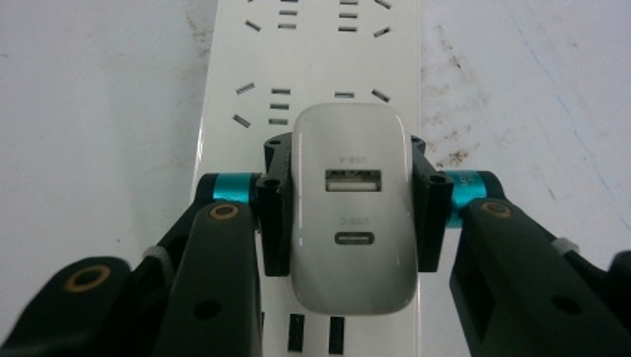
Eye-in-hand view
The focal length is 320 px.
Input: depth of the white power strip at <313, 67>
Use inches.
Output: The depth of the white power strip at <313, 67> is 5.1 in.
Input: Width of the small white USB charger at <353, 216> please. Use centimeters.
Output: The small white USB charger at <353, 216> is roughly 3.3 cm across.
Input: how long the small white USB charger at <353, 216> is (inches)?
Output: Lengthwise, the small white USB charger at <353, 216> comes in at around 2.4 in.
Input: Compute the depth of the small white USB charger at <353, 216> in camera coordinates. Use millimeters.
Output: The small white USB charger at <353, 216> is at a depth of 90 mm.
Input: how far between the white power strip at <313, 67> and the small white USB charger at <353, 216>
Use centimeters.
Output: A straight line from the white power strip at <313, 67> to the small white USB charger at <353, 216> would be 6.9 cm long.
